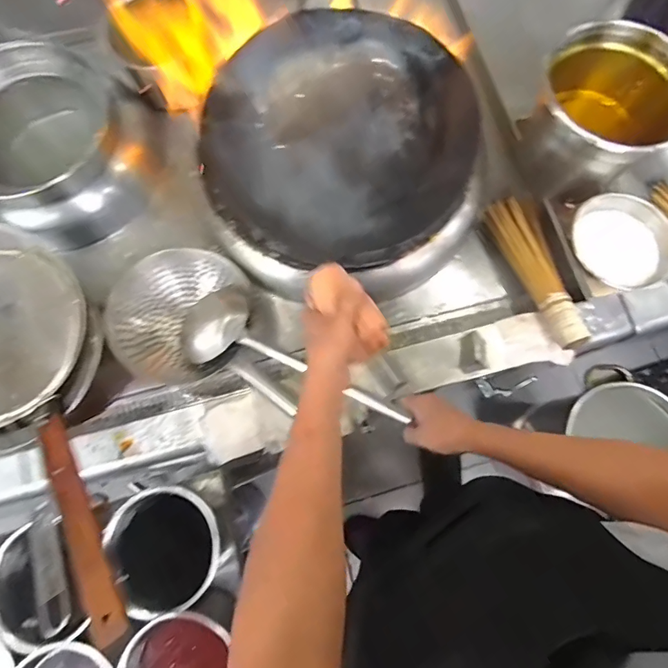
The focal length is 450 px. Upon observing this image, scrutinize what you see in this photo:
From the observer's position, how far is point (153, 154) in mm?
953

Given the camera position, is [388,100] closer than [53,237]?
Yes

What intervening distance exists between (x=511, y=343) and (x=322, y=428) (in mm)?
450

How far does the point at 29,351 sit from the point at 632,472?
2.588ft

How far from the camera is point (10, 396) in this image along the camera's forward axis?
2.234 feet

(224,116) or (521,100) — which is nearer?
(224,116)

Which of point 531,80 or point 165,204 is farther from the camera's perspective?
point 165,204

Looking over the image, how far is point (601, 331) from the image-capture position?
0.776m

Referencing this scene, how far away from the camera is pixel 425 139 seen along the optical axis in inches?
29.91

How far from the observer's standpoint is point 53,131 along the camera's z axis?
0.885 metres

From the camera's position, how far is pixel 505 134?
950 millimetres

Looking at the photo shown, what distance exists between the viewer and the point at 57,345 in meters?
0.682

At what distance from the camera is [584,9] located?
102.5cm

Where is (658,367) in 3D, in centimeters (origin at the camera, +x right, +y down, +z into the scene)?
(115.9, 11.8, 155.2)

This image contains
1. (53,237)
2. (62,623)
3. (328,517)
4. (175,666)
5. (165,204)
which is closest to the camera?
(328,517)

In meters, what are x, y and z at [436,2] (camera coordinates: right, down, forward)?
(0.251, -0.812, 1.042)

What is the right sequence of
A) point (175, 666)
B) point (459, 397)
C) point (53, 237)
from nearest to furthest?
1. point (175, 666)
2. point (53, 237)
3. point (459, 397)

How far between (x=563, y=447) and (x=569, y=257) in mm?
423

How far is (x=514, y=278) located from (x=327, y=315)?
426 mm

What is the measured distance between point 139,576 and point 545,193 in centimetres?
100.6

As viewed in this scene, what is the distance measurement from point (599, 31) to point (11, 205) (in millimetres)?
1080

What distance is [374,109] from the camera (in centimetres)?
79.9

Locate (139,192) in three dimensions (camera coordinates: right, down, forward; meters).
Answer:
(-0.411, -0.303, 0.958)
